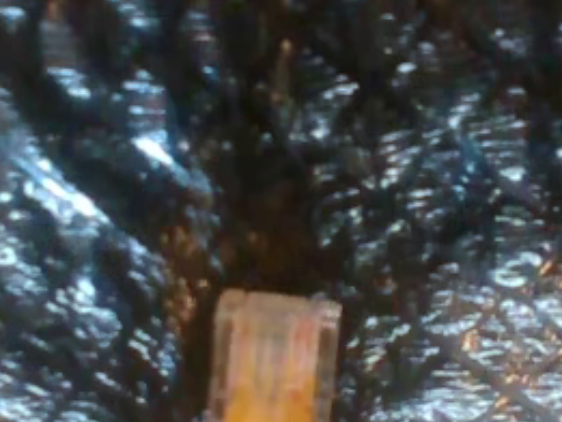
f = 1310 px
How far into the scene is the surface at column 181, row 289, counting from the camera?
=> ~12.7 cm
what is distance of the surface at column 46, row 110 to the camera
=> ~11.7 cm
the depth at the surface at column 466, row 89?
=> ~12.0 cm
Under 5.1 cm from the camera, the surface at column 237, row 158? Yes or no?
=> no
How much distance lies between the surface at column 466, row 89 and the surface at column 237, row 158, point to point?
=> ~2.2 cm
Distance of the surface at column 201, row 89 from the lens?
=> ~11.7 cm
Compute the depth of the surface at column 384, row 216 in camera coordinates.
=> ~12.5 cm
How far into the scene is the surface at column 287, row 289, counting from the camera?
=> ~12.8 cm
